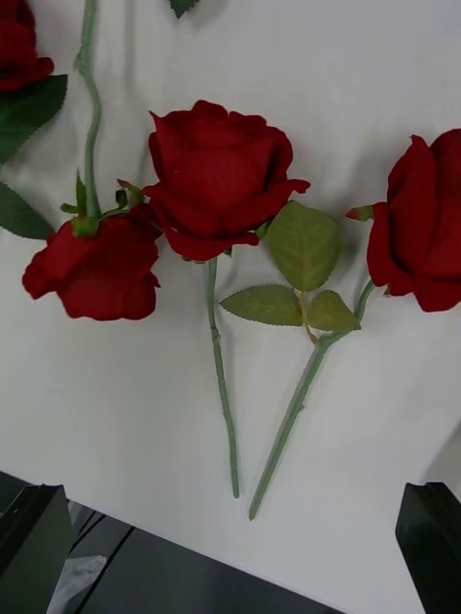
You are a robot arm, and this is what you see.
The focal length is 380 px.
Operator: Which is nearer to us in this shot, the spot at x=106, y=479 or the spot at x=274, y=247?
Robot: spot at x=274, y=247
Operator: Which is nearer to us in this shot, the spot at x=390, y=31 or the spot at x=36, y=571?
Robot: spot at x=36, y=571
Operator: Which is nearer to us in this shot, the spot at x=324, y=289 or the spot at x=201, y=180?
Robot: spot at x=201, y=180
Operator: Given 57 centimetres, is the spot at x=213, y=524 nearer the camera than that?
Robot: Yes.
